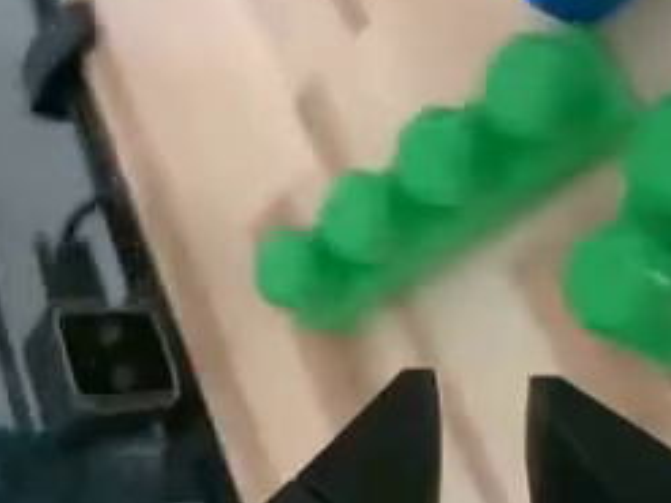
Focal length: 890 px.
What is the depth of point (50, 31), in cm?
41.2
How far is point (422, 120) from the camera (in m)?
0.24
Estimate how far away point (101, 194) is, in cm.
38.8
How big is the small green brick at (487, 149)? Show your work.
Physical size ~ 12.1 cm
Edge pixels: (272, 303), (613, 60)
Size in pixels = sqrt((613 - 272)**2 + (303 - 60)**2) = 419 px
